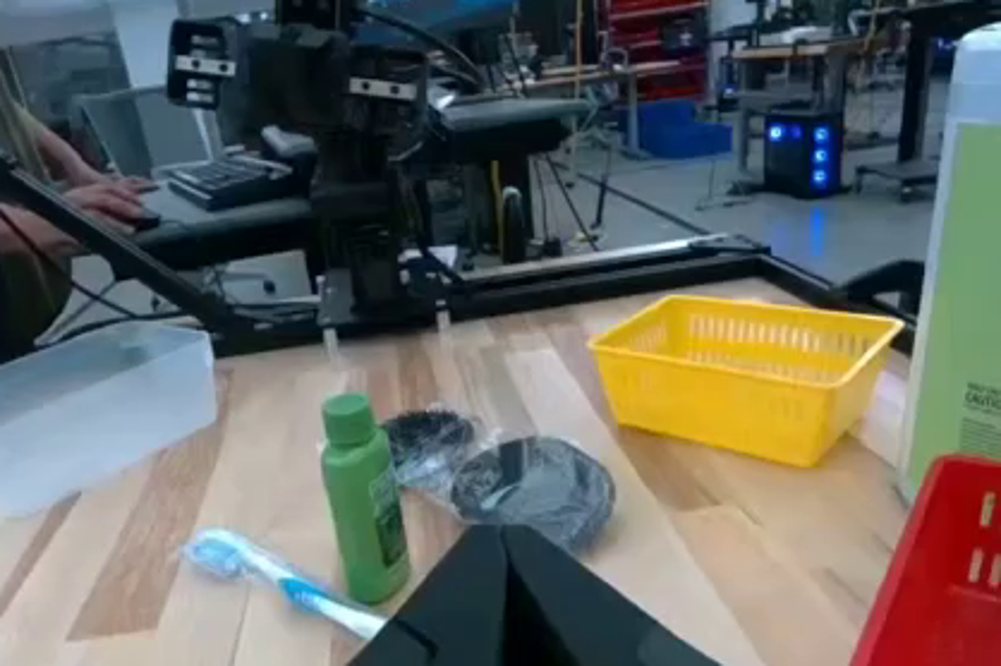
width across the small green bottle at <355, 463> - 0.03 meters
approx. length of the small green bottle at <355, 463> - 0.10 meters
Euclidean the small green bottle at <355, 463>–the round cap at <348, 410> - 0.02 meters
